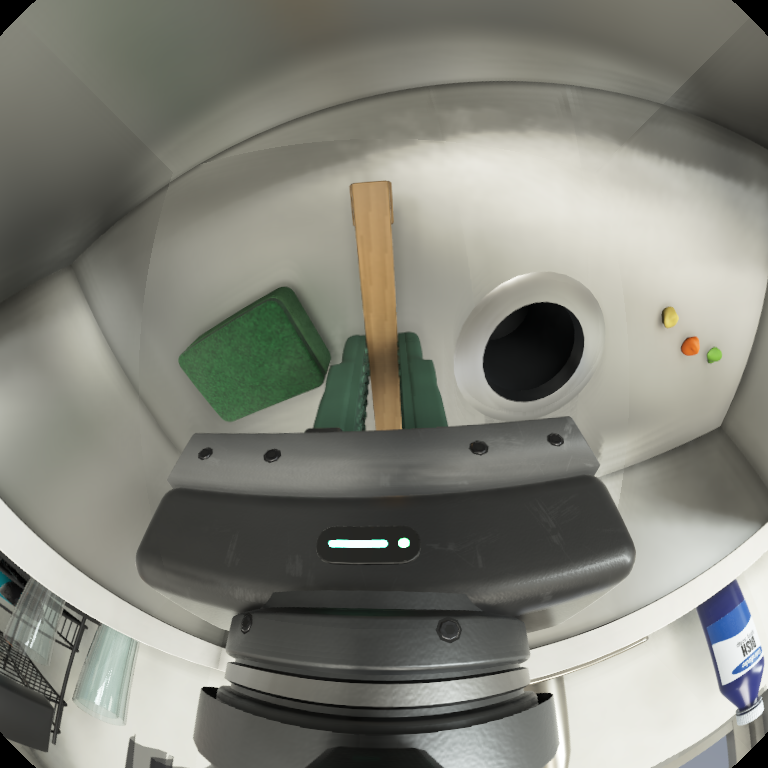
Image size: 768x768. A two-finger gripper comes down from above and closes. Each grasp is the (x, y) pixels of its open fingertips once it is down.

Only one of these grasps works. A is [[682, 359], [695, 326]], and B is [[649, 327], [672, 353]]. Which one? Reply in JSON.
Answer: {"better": "A", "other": "misses"}

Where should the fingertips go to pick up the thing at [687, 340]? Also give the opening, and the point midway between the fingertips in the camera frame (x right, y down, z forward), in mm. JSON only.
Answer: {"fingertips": [[671, 340], [701, 344]], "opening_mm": 59, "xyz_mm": [294, -40, 199]}

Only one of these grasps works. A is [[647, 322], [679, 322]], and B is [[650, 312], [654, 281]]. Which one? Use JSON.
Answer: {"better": "A", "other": "misses"}

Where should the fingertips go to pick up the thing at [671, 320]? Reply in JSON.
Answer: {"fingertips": [[652, 316], [678, 314]]}

